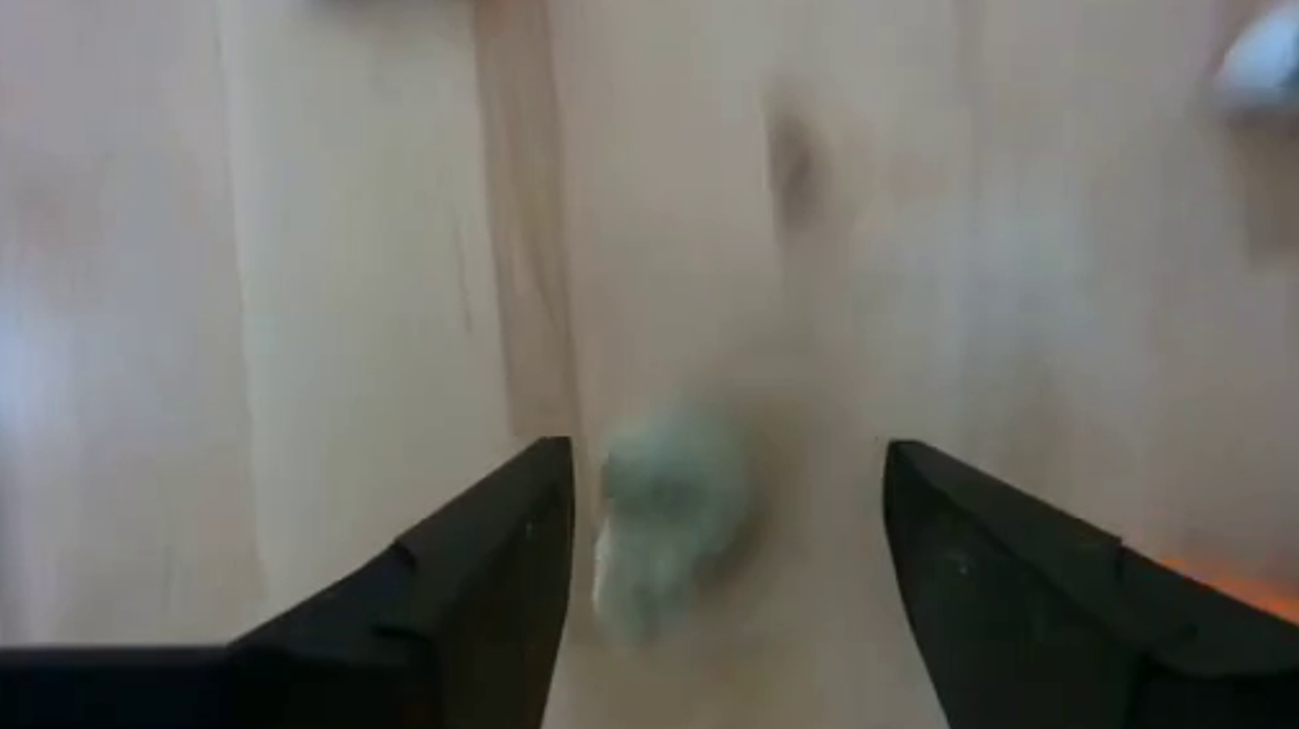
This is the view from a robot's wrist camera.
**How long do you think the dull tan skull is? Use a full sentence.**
Measured along its longest side, the dull tan skull is about 3.3 centimeters.

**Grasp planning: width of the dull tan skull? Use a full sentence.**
The span of the dull tan skull from edge to edge is 2.2 centimeters.

